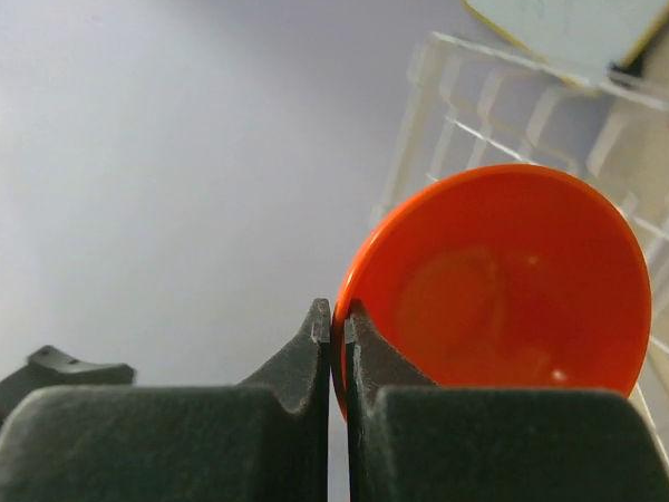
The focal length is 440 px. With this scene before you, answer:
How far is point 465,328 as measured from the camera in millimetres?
173

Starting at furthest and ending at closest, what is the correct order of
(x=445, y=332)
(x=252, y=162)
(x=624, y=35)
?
(x=252, y=162) > (x=624, y=35) > (x=445, y=332)

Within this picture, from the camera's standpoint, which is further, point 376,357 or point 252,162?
point 252,162

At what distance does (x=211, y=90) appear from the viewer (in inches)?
24.47

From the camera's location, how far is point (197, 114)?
0.63m

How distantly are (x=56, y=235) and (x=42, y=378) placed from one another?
411 mm

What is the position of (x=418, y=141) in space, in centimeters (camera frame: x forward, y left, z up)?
(57.9, -11.1, 14.5)

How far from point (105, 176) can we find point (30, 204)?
0.475ft

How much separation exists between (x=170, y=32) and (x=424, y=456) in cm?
71.2

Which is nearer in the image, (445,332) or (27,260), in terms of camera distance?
(445,332)

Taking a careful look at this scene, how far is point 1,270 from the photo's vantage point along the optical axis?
2.388ft

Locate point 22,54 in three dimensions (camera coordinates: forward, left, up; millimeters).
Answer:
(666, 469, 296)

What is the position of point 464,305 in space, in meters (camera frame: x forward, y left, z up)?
(0.171, -0.051, -0.021)

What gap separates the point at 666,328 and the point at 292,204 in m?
0.46

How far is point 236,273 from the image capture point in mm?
652

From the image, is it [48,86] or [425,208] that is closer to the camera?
[425,208]

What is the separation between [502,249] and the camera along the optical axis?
0.16 metres

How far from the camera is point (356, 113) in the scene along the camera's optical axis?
590 millimetres

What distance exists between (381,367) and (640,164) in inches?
16.41

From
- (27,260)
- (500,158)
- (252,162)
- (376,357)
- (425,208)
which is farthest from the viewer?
(27,260)

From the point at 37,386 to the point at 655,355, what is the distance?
472 millimetres

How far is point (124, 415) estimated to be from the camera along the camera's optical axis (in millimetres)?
33

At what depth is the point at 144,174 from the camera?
65.7 cm
